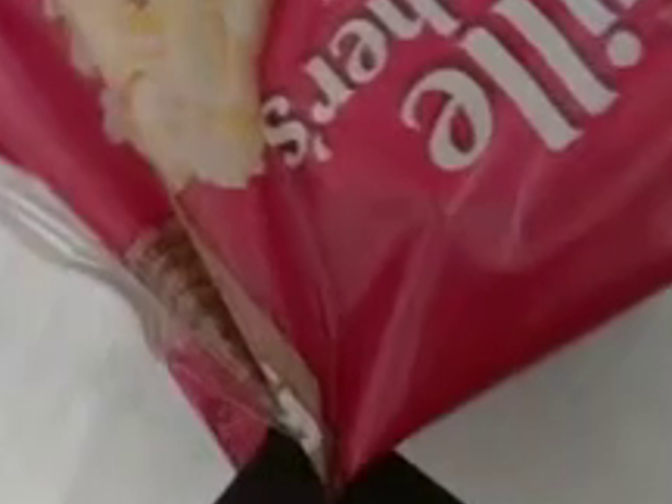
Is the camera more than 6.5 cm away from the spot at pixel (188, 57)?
yes
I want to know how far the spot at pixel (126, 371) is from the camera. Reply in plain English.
It's 14.2 cm away.
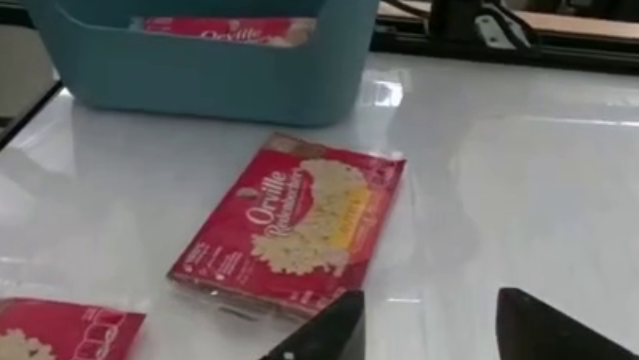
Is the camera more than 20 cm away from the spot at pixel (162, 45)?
yes
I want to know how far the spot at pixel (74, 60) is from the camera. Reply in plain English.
It's 40.4 cm away.
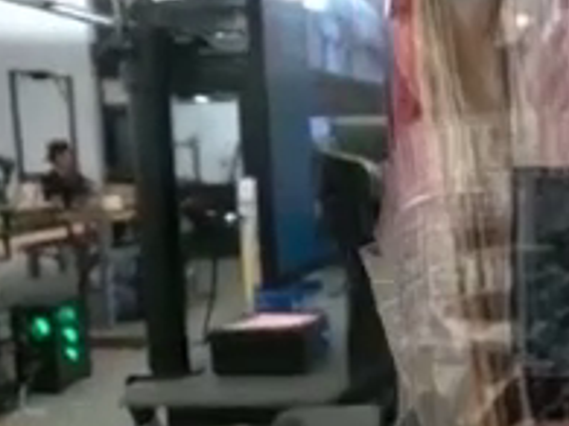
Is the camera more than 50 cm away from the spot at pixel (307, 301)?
yes
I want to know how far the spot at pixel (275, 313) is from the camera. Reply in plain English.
It's 116.7 cm away.
